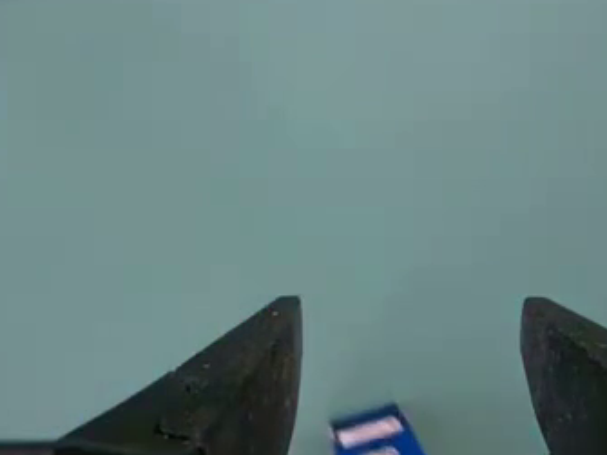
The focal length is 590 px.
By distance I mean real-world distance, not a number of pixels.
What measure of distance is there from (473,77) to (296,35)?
95mm

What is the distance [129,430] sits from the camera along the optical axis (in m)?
0.063

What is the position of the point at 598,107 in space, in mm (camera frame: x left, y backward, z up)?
(-167, -314, 67)

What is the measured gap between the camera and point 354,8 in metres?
0.286

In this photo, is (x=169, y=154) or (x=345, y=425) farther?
(x=345, y=425)

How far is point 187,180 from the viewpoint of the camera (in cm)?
29.4

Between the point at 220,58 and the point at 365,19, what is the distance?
0.242 ft

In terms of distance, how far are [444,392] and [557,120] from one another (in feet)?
0.557

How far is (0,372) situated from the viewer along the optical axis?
303 millimetres

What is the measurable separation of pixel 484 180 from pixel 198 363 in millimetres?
265

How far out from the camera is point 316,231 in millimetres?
309

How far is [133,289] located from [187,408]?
9.73 inches

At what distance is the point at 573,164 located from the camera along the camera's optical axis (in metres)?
0.320

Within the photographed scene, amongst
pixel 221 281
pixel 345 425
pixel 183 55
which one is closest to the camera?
pixel 183 55

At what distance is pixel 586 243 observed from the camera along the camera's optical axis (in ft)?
1.092

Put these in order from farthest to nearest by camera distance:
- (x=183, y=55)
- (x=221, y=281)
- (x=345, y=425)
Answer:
1. (x=345, y=425)
2. (x=221, y=281)
3. (x=183, y=55)

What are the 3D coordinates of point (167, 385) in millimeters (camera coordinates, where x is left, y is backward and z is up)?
(16, -74, -19)

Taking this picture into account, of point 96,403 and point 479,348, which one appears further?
point 479,348

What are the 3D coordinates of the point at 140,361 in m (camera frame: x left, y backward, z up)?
(0.083, -0.312, -0.069)

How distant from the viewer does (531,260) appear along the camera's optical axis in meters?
0.330

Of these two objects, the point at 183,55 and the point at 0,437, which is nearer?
the point at 183,55

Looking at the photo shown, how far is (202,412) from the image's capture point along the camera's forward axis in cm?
6.6

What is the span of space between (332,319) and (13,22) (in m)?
0.208
